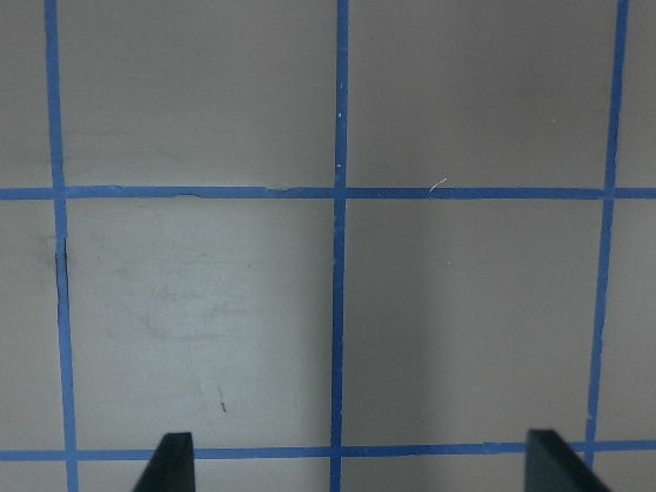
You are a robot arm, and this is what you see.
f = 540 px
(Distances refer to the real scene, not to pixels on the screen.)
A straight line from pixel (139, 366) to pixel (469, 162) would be thirty-four centimetres long.
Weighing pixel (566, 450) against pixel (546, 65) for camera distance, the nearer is pixel (566, 450).
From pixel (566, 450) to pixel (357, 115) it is thirty-seven centimetres.
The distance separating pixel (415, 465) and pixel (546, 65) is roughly thirty-eight centimetres.
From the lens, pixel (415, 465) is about fifty-one centimetres away.
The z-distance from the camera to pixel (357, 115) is forty-seven centimetres.
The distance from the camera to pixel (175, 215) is forty-seven centimetres.
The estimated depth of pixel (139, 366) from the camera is forty-eight centimetres.
